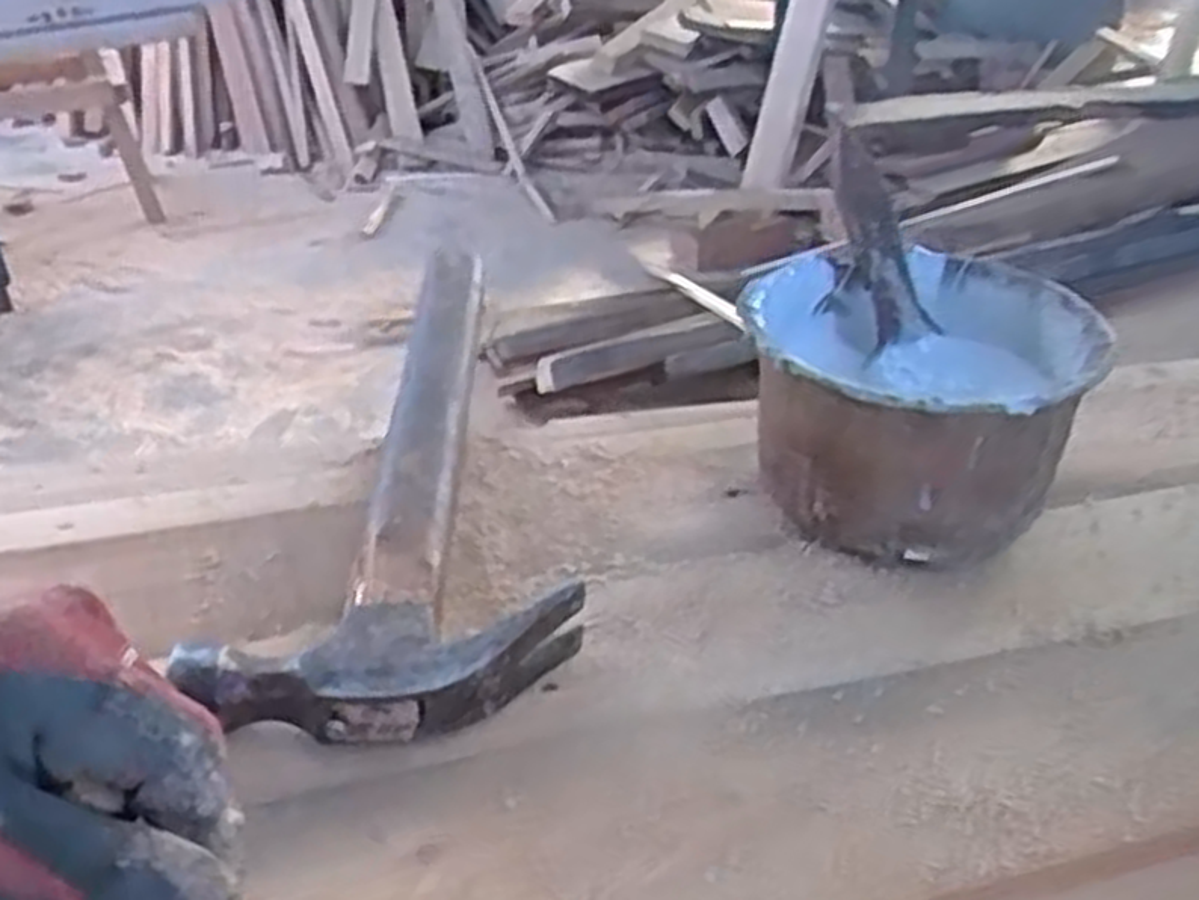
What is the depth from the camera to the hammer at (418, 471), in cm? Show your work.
Opposite edges: (478, 256), (188, 695)
Physical size parallel to the image plane ≈ 21.8 cm
Apparent size = √((478 − 188)² + (695 − 256)²) = 526 px
Focal length ≈ 1210 px
Depth = focal length × physical size ÷ apparent size = 1210 × 21.8 ÷ 526 = 50.1 cm
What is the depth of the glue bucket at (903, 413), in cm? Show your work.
Opposite edges: (748, 335), (1113, 335)
Physical size parallel to the image plane ≈ 15.0 cm
Apparent size = 1113 − 748 = 365 px
Depth = focal length × physical size ÷ apparent size = 1210 × 15.0 ÷ 365 = 49.7 cm
